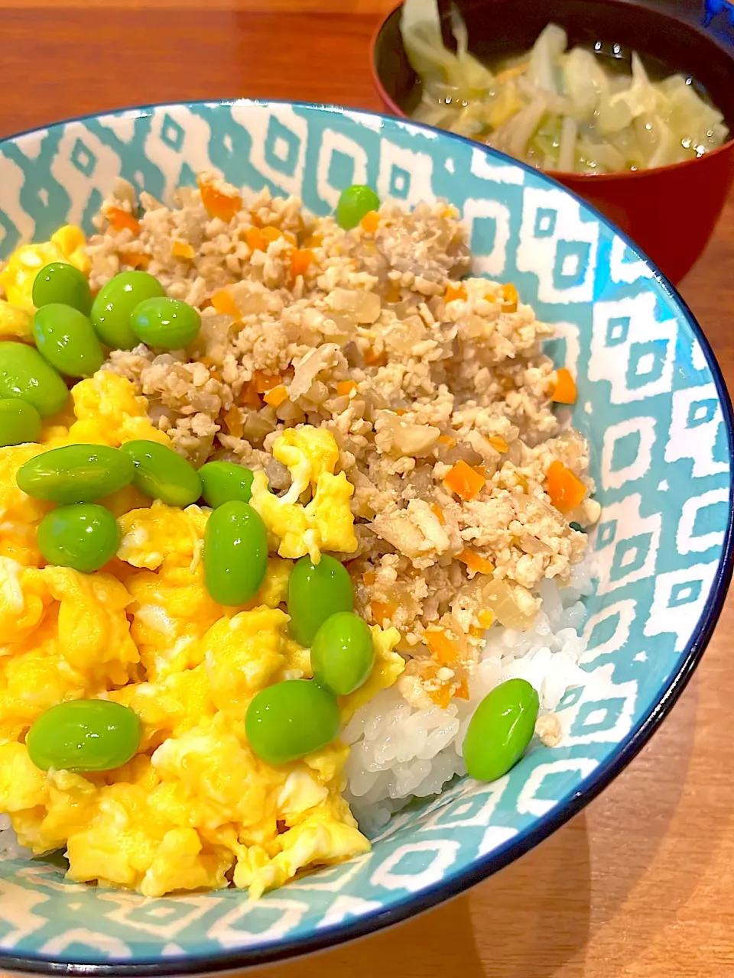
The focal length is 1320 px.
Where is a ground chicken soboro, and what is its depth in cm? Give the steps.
Location: (378, 397)
Endpoints: (119, 182), (562, 581)
Apparent size = √((562 − 119)² + (581 − 182)²) = 596 px
Physical size ≈ 9.6 cm
Distance = focal length × physical size / apparent size = 1320 × 9.6 / 596 = 21.3 cm
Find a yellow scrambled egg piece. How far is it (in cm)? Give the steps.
Location: (322, 503)
Endpoints: (300, 428), (315, 562)
Apparent size = √((315 − 300)² + (562 − 428)²) = 135 px
Physical size ≈ 2.0 cm
Distance = focal length × physical size / apparent size = 1320 × 2.0 / 135 = 19.6 cm
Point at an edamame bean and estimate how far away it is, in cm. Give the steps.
Location: (76, 474)
Endpoints: (16, 479), (134, 467)
Apparent size = √((134 − 16)² + (479 − 467)²) = 119 px
Physical size ≈ 1.7 cm
Distance = focal length × physical size / apparent size = 1320 × 1.7 / 119 = 18.9 cm
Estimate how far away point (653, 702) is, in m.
0.168
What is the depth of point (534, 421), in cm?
21.7
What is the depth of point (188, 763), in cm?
17.3
